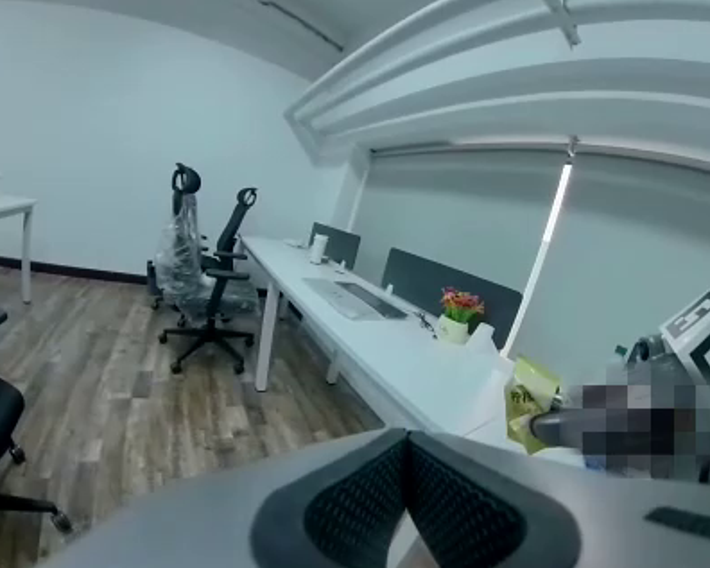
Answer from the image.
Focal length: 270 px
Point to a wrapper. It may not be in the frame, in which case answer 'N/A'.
(529, 384)
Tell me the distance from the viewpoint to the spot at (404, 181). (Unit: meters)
About 2.00 m.
